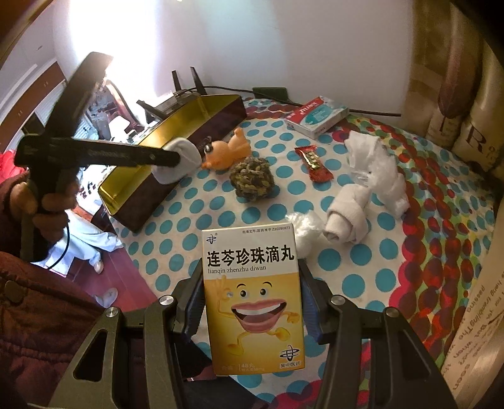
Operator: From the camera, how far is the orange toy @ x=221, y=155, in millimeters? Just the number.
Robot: 268
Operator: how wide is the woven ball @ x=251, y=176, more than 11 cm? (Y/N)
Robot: N
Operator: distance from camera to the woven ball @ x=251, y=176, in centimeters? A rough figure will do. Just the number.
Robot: 21
